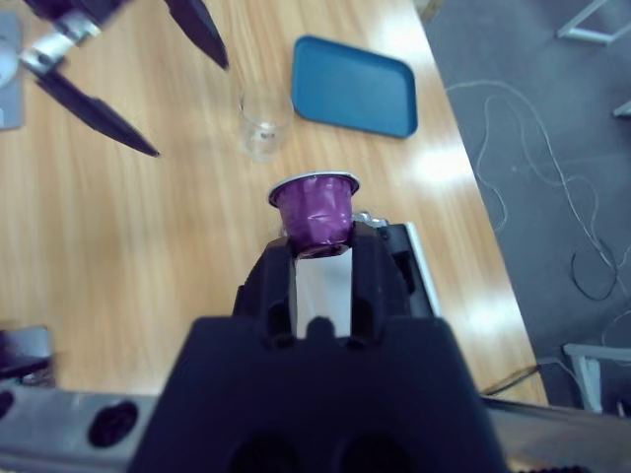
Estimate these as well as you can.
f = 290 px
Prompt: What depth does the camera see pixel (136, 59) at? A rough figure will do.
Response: 0.4 m

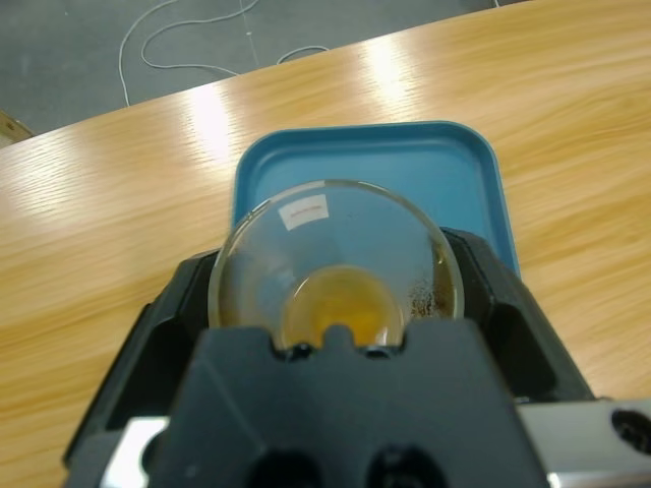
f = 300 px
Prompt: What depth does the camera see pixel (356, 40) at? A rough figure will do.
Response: 1.2 m

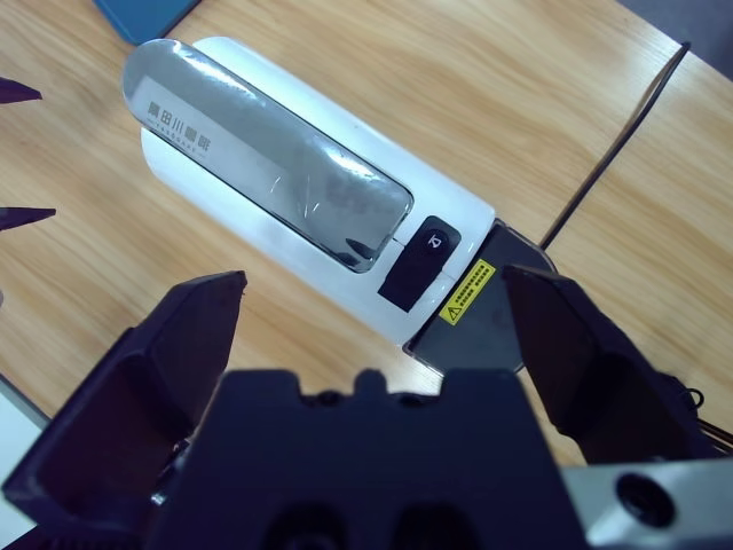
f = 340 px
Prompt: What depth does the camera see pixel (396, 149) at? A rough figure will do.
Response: 0.2 m

